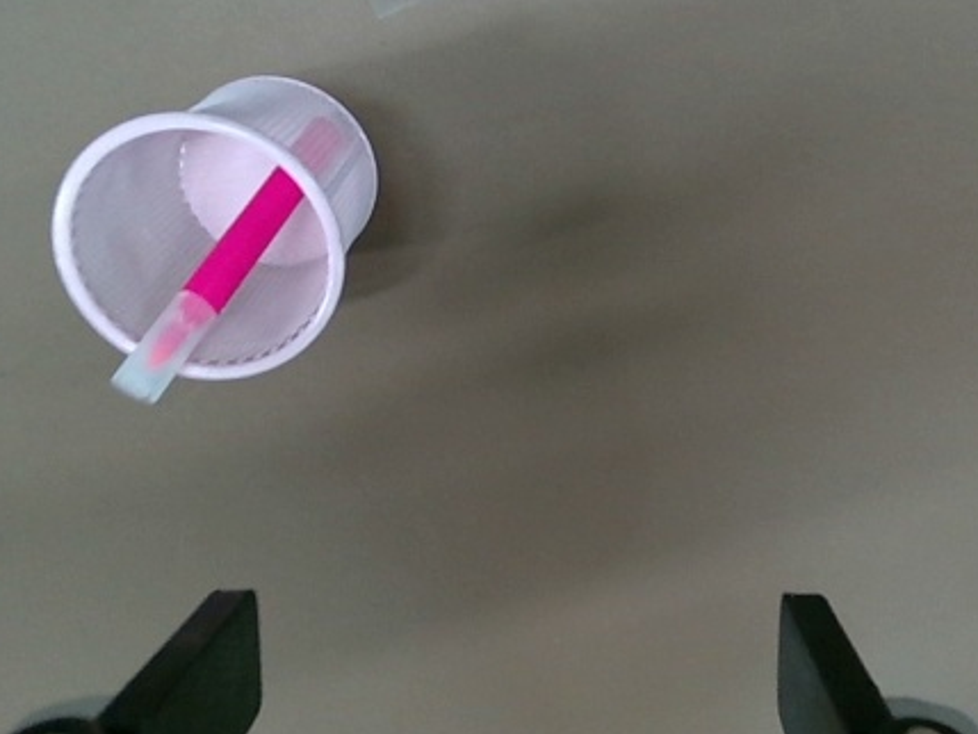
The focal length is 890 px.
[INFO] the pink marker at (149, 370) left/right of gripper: left
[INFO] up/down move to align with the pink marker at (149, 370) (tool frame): up: 2.3 cm
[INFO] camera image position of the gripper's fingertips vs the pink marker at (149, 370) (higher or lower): lower
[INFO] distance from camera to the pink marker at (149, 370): 28.1 cm
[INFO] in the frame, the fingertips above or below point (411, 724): above
